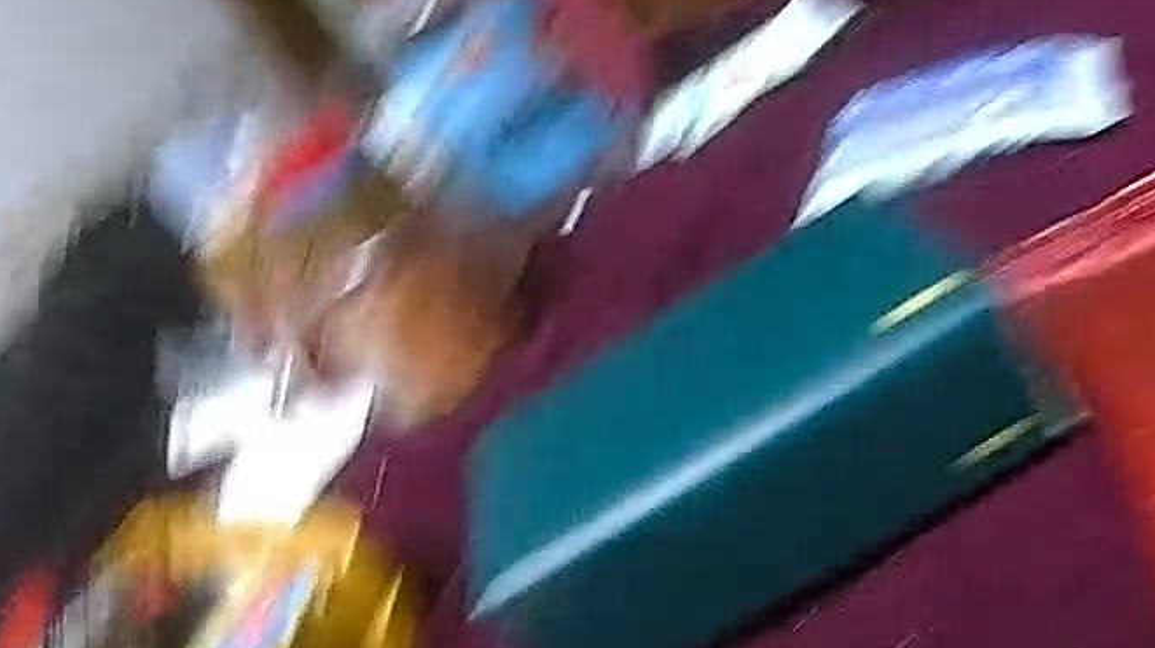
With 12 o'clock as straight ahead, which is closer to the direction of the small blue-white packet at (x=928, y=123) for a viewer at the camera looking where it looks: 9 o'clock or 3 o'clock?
3 o'clock.
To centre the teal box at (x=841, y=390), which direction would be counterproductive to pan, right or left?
Left.
